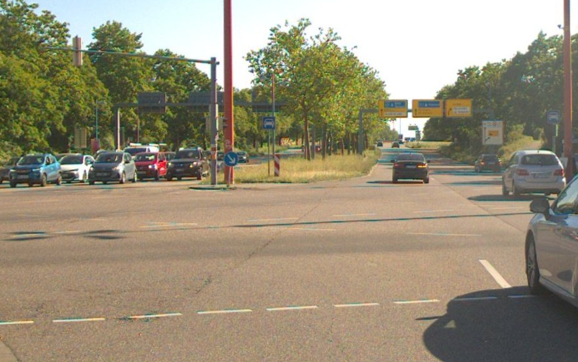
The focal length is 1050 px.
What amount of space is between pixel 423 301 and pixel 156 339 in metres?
3.28

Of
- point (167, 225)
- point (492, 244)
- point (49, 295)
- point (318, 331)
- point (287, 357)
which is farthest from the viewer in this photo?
point (167, 225)

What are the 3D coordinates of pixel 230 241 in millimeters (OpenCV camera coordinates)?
(-988, 983, 18348)

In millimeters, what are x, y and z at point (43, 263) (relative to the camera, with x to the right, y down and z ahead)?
(-3411, 1084, 15166)

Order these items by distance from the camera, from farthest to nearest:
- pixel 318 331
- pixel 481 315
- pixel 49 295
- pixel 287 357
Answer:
pixel 49 295
pixel 481 315
pixel 318 331
pixel 287 357

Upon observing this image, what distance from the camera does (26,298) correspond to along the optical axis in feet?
38.6

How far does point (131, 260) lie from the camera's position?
15.3 m

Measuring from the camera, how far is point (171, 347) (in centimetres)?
878

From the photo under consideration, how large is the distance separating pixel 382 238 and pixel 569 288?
872 centimetres

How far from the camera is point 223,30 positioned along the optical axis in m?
48.1

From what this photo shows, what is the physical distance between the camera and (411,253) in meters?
16.1

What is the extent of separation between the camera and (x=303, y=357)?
8253mm

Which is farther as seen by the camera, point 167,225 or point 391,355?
point 167,225

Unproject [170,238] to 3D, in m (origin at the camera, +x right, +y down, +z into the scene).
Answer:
(-2.07, 0.96, 18.86)

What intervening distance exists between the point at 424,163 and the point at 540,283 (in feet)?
131

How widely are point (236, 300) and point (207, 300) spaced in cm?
31

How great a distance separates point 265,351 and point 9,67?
239ft

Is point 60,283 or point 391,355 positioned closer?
point 391,355

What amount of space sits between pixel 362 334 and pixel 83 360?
95.5 inches

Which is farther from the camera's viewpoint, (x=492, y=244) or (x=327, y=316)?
(x=492, y=244)

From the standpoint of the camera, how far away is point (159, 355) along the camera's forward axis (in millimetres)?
8464

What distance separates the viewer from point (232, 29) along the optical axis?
48237 millimetres

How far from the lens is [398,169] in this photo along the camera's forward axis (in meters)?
51.0
